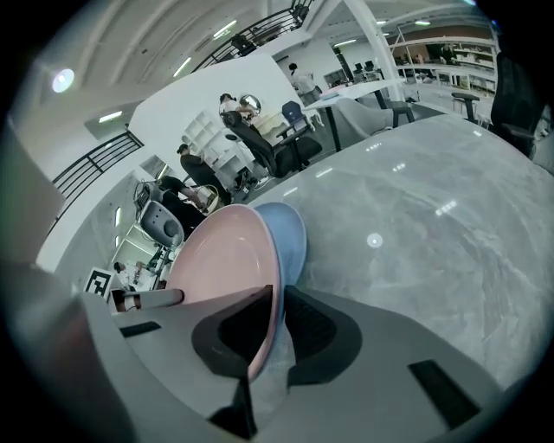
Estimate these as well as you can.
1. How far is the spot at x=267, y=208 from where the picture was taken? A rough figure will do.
Approx. 29 centimetres
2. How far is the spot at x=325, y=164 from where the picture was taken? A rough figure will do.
Approx. 32 centimetres
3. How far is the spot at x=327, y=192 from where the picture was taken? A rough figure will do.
Approx. 26 centimetres
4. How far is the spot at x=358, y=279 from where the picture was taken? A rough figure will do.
Approx. 15 centimetres
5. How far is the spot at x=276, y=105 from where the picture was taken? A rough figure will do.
Approx. 240 centimetres
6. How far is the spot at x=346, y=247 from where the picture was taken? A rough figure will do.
Approx. 18 centimetres
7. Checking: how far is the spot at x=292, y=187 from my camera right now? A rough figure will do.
Approx. 35 centimetres
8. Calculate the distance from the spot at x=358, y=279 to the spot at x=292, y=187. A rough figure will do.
Approx. 27 centimetres
